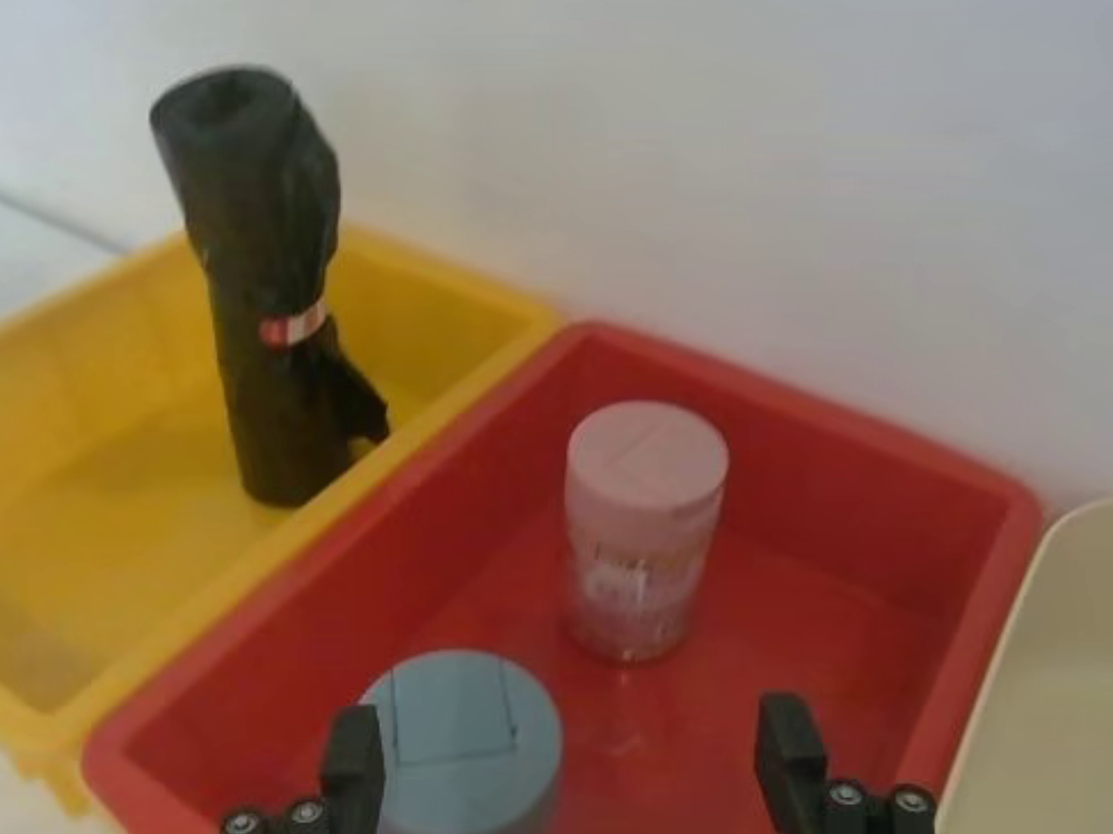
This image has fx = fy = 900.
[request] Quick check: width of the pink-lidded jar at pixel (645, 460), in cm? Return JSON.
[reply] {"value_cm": 4.5}
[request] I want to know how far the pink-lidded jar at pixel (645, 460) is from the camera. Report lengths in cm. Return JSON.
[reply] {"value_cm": 27.6}
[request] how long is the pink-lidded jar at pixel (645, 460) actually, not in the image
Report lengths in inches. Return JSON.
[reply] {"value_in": 3.5}
